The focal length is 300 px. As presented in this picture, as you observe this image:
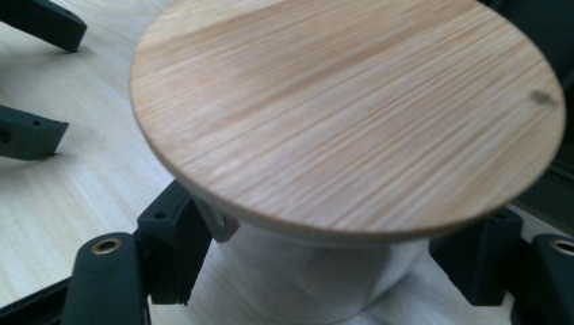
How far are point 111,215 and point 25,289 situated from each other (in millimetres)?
35

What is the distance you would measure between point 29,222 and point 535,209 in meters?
0.212

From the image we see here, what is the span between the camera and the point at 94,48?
0.198 m

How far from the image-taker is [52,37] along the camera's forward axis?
18.2 centimetres

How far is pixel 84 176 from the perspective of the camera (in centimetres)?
13.4

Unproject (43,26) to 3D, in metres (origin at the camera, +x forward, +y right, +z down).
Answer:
(0.177, -0.147, -0.082)

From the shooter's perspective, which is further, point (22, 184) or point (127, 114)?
point (127, 114)

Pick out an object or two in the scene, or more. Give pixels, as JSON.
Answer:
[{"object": "glass jar", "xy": [318, 278]}, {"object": "wooden lid", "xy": [352, 110]}]

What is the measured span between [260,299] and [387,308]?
0.047 meters

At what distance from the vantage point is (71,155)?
0.464 ft

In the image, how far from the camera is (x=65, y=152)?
14.2cm

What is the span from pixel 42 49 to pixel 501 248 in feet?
0.875

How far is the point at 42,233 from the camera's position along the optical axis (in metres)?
0.117

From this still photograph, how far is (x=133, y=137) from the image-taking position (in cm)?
14.9

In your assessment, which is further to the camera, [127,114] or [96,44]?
[96,44]

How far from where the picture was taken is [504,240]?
0.066 metres

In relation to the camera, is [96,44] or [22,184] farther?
[96,44]

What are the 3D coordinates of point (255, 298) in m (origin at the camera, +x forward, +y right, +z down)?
(0.093, -0.010, 0.043)
